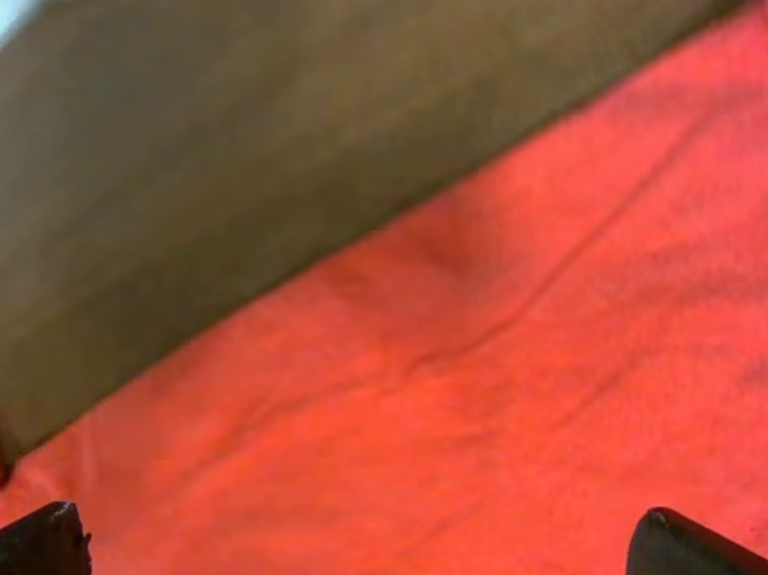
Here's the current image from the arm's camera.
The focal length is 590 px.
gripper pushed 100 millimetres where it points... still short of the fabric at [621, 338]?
no
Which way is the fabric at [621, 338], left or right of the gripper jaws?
right
